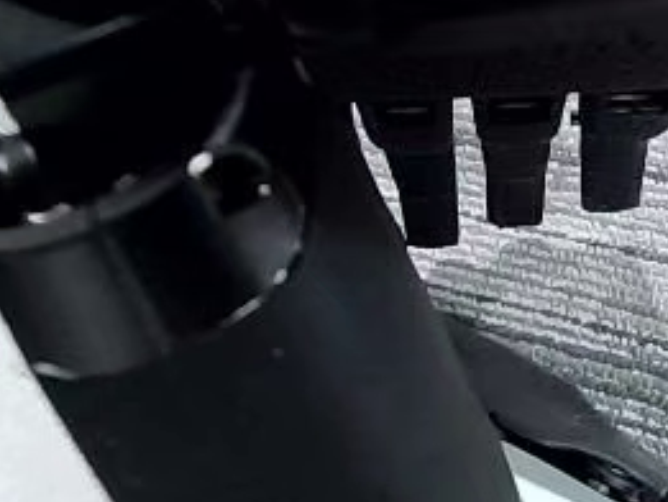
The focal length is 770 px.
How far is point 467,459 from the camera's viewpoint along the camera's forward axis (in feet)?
0.276

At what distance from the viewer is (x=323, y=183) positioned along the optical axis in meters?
0.064

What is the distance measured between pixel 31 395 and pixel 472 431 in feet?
0.160

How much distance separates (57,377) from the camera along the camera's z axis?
0.067 metres

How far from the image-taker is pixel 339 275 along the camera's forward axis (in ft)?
0.219

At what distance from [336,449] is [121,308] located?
2.4 cm

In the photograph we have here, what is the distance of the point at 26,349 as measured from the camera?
0.222 feet

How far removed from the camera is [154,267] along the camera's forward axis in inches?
2.38

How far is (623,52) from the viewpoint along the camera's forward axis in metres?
0.060

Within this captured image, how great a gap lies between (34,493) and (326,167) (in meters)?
0.053

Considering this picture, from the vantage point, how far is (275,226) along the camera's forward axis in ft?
0.202

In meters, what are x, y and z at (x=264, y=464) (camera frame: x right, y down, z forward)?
(-0.006, 0.020, 0.072)

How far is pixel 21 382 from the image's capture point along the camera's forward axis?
0.289ft

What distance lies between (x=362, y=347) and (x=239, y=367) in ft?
0.038

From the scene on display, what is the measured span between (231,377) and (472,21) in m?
0.034

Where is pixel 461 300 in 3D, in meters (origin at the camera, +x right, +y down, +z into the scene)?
(0.047, 0.018, 0.278)

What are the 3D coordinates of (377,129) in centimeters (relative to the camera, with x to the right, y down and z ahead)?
(0.6, -1.6, 10.2)

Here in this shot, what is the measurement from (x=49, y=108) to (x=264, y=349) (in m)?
0.024
